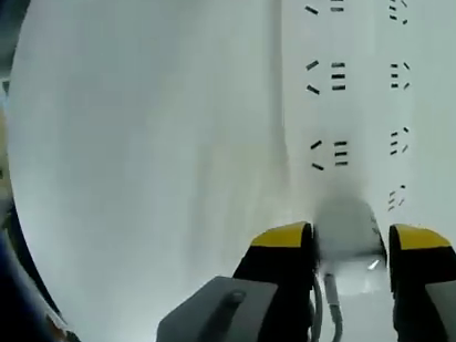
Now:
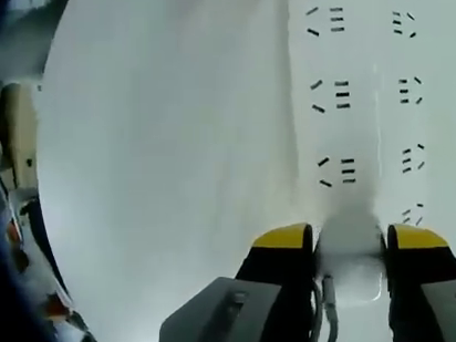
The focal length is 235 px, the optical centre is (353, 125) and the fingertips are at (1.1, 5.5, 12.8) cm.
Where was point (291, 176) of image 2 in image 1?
[281, 158]
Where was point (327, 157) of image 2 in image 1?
[319, 140]
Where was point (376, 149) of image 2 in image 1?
[367, 133]
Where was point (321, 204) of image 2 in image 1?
[313, 187]
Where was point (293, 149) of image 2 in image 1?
[286, 132]
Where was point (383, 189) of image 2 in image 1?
[372, 172]
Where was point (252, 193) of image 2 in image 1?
[242, 179]
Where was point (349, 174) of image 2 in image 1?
[341, 156]
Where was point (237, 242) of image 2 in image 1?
[225, 232]
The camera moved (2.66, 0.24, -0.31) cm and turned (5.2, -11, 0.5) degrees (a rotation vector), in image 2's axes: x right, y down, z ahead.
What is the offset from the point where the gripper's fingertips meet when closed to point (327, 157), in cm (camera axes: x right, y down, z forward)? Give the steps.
Match in image 1: (319, 140)
Lens distortion: small
Without the rotation = (319, 140) rotated by (-5.2, 11, -0.5) degrees = (365, 162)
Shift in x = 365 - 327 = 38 px
Pixels from centre = 365 - 353 = 12 px
Depth = (focal length * move right - pixels from centre * move ahead) / shift = (235 * 2.66 - 12 * (-0.31)) / 38 = (625.1 - (-3.72)) / 38 = 628.82 / 38 = 16.5 cm
Right of the camera = (x - centre x) * depth / focal length = (327 - 353) * 16.5 / 235 = -1.8 cm
Down from the camera = (y - centre y) * depth / focal length = (157 - 125) * 16.5 / 235 = 2.2 cm
From the fingertips = (right, down, depth) - fingertips = (-1.8, 2.2, 16.5) - (1.1, 5.5, 12.8) = (-2.9, -3.3, 3.7) cm
Would the fingertips close on that exact spot? no
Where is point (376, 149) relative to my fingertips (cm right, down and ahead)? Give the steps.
Match in image 1: (367, 133)
Lens distortion: small
Without the rotation = (367, 133) rotated by (-5.2, 11, -0.5) degrees = (414, 155)
Shift in x = 414 - 376 = 38 px
Pixels from centre = 414 - 353 = 61 px
Depth = (focal length * move right - pixels from centre * move ahead) / shift = (235 * 2.66 - 61 * (-0.31)) / 38 = (625.1 - (-18.91)) / 38 = 644.01 / 38 = 16.9 cm
Right of the camera = (x - centre x) * depth / focal length = (376 - 353) * 16.9 / 235 = 1.7 cm
Down from the camera = (y - centre y) * depth / focal length = (149 - 125) * 16.9 / 235 = 1.7 cm
From the fingertips = (right, down, depth) - fingertips = (1.7, 1.7, 16.9) - (1.1, 5.5, 12.8) = (0.6, -3.8, 4.1) cm
Would the fingertips close on that exact spot? no
